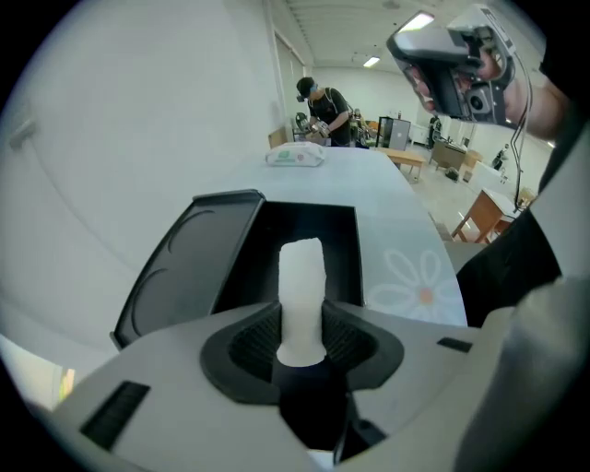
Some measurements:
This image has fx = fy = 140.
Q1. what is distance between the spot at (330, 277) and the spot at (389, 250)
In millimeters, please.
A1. I get 103 millimetres.

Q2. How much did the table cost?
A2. The photo can't tell us what the table cost.

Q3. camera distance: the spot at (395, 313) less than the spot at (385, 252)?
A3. yep

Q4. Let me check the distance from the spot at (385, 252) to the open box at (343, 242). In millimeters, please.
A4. Roughly 67 millimetres.

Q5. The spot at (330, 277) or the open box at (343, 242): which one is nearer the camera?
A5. Pretty sure it's the spot at (330, 277).

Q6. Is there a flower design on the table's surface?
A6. Yes, there is.

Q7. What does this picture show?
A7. A gripper camera looks over a pale table with an open black box and a white package on it, in a white-walled room where someone in dark clothes stands in the background.

